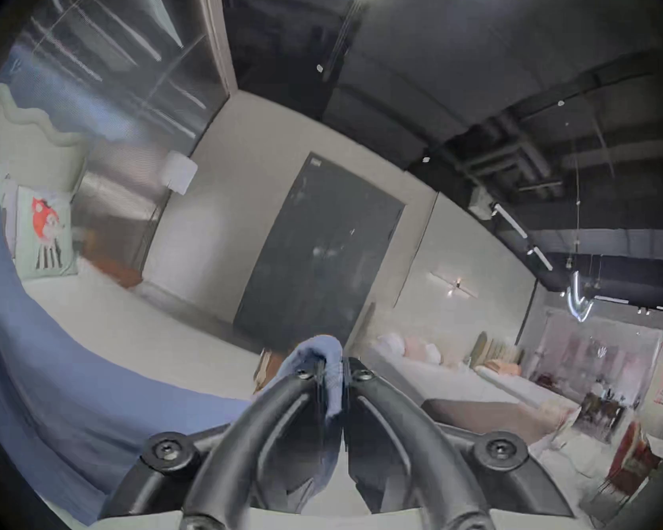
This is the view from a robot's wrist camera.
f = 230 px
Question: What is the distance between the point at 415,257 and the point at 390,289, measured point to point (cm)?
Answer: 59 cm

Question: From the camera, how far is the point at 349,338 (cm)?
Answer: 289 cm

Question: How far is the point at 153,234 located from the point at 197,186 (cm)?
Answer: 80 cm

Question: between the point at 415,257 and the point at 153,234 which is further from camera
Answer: The point at 415,257

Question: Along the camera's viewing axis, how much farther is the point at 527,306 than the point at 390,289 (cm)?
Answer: 73 cm

